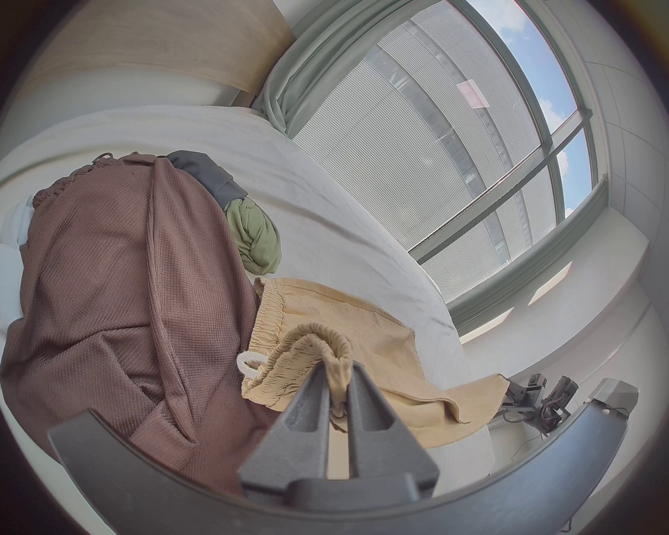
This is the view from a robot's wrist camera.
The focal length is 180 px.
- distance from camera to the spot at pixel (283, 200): 42 centimetres.
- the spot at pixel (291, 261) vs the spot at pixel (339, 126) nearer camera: The spot at pixel (291, 261).
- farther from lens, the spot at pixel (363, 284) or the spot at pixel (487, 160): The spot at pixel (487, 160).
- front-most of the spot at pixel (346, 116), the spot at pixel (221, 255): The spot at pixel (221, 255).
